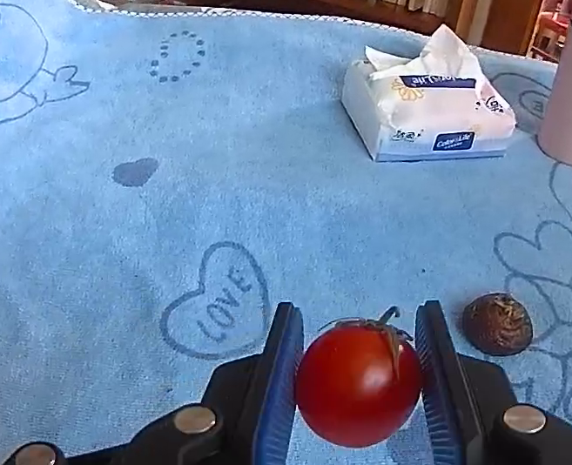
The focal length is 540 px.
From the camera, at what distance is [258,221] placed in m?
0.34

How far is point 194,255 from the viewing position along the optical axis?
31.1 cm

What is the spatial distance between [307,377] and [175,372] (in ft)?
0.52

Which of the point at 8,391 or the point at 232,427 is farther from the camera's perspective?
the point at 8,391

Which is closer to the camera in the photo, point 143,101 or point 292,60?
point 143,101

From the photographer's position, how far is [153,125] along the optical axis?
40.2 cm

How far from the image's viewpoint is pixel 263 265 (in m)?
0.31

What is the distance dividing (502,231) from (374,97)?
14.0 cm

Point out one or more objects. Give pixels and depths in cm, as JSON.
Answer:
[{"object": "tissue pack", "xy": [426, 112], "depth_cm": 38.8}, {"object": "blue towel-covered table", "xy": [16, 217], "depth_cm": 31.0}, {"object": "red tomato", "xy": [358, 393], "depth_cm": 10.7}, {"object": "dark brown round fruit", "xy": [497, 323], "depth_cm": 27.2}]

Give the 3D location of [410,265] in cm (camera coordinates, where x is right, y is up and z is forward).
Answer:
(7.6, -2.1, 32.3)

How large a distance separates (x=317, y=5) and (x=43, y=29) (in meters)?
1.13

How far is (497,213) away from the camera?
365mm

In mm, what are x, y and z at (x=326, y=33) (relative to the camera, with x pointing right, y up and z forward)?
(38, 199, 511)

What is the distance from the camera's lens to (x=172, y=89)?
1.453 ft

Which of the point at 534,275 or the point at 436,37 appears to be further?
the point at 436,37

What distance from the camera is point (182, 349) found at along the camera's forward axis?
26.3 cm

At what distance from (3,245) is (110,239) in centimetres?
6.8

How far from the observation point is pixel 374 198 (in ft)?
1.19
